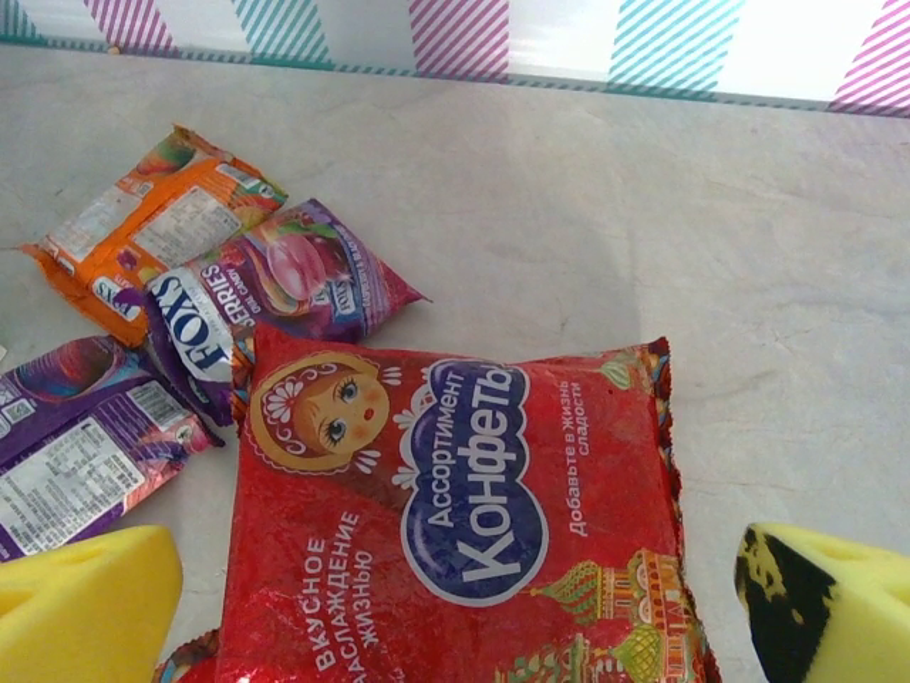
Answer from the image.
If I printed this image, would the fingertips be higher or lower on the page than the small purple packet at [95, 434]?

In the image, the fingertips appear lower than the small purple packet at [95, 434].

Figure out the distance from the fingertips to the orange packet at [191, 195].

Close to 38.5cm.

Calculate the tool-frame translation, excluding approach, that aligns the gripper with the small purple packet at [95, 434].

It's 19.2cm to the left and 10.4cm down in the gripper's frame.

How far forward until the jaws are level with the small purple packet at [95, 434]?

17.8cm in the pointing direction.

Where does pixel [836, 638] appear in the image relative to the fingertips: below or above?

In the image, pixel [836, 638] is below the fingertips.

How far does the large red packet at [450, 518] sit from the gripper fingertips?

Something like 14.9cm.

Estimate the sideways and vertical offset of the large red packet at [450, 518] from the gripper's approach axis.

To center the large red packet at [450, 518] on the tool axis, the gripper moves 0.1cm to the left and 9.8cm down.

